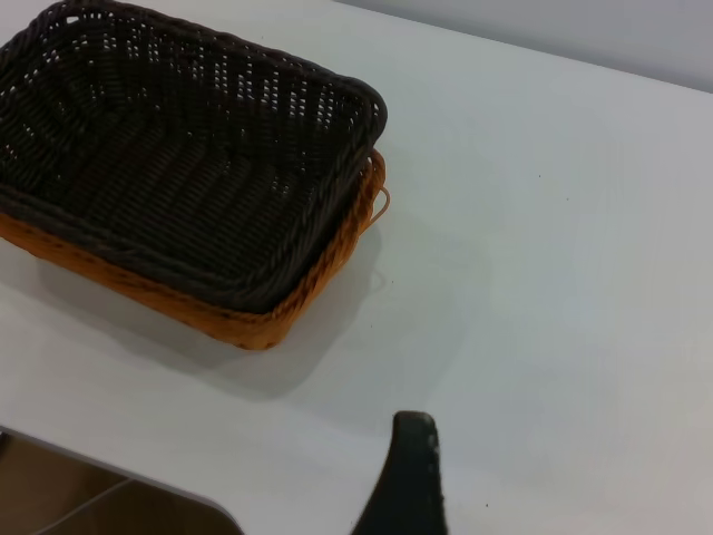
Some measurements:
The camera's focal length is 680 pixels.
Input: Is the point at (650, 174) less than 800mm from the camera? Format: JSON
Output: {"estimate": true}
Input: So how far away from us is the point at (593, 250) in this picture? Use millimeters. Format: JSON
Output: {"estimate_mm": 572}
Input: Compared with the point at (465, 232), is the point at (310, 245) farther from the camera? Format: JSON
Output: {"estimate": false}
Input: Estimate depth: the point at (232, 302). Use millimeters. Format: JSON
Output: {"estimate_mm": 437}
Input: Can you measure the point at (232, 302) to the point at (465, 232)? Use millimeters. Format: JSON
Output: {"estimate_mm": 228}
Input: the depth at the point at (490, 351)? Use millimeters. Format: JSON
Output: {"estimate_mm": 516}
Input: Compute the depth of the point at (595, 140) in camera coordinates. Use millimeters. Format: JSON
Output: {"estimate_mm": 639}
